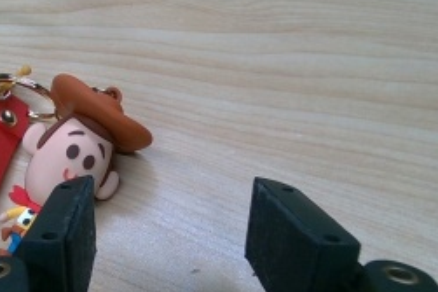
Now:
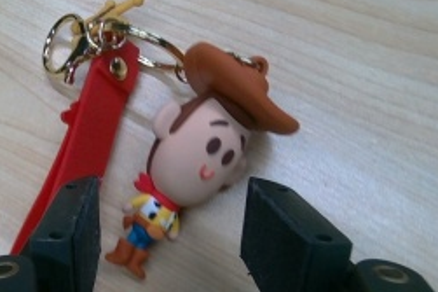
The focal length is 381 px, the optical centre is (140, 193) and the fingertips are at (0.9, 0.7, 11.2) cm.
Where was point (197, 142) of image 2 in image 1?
[59, 151]
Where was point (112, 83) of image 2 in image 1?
[2, 128]
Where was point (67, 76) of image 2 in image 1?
out of view
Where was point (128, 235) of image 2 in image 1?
[7, 245]
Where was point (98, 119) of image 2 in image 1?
out of view
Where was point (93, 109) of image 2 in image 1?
out of view
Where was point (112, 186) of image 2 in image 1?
out of view
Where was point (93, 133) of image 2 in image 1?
out of view
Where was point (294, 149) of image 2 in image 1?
[166, 167]
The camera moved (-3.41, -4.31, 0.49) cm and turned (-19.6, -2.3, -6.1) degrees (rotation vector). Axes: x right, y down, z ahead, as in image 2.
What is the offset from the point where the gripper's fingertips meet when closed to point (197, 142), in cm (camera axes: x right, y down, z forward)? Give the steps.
Same point in image 1: (59, 151)
Lens distortion: small
With the camera's turn undone = (59, 151) rotated by (19.6, 2.3, 6.1) degrees = (80, 0)
Parallax in y = 0 - 142 = -142 px
Pixels from centre = 0 - 193 = -193 px
Depth = (focal length * move down - pixels from centre * move ahead) / parallax = (381 * (-4.31) - (-193) * 0.49) / (-142) = (-1642.11 - (-94.57)) / (-142) = -1547.54 / (-142) = 10.9 cm
Right of the camera = (x - centre x) * depth / focal length = (197 - 140) * 10.9 / 381 = 1.6 cm
Down from the camera = (y - centre y) * depth / focal length = (142 - 193) * 10.9 / 381 = -1.5 cm
From the fingertips = (right, down, depth) - fingertips = (1.6, -1.5, 10.9) - (0.9, 0.7, 11.2) = (0.7, -2.2, -0.3) cm
Would the fingertips close on that exact spot? no
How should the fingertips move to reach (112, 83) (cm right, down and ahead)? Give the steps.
Same point in image 1: (2, 128)
Lens distortion: small
With the camera's turn undone = (2, 128) rotated by (19.6, 2.3, 6.1) degrees = (18, -35)
Parallax in y = -35 - 83 = -118 px
Pixels from centre = -35 - 193 = -228 px
Depth = (focal length * move down - pixels from centre * move ahead) / parallax = (381 * (-4.31) - (-228) * 0.49) / (-118) = (-1642.11 - (-111.72)) / (-118) = -1530.39 / (-118) = 13.0 cm
Right of the camera = (x - centre x) * depth / focal length = (112 - 140) * 13.0 / 381 = -1.0 cm
Down from the camera = (y - centre y) * depth / focal length = (83 - 193) * 13.0 / 381 = -3.8 cm
From the fingertips = (right, down, depth) - fingertips = (-1.0, -3.8, 13.0) - (0.9, 0.7, 11.2) = (-1.9, -4.5, 1.8) cm
Would the fingertips close on that exact spot? no
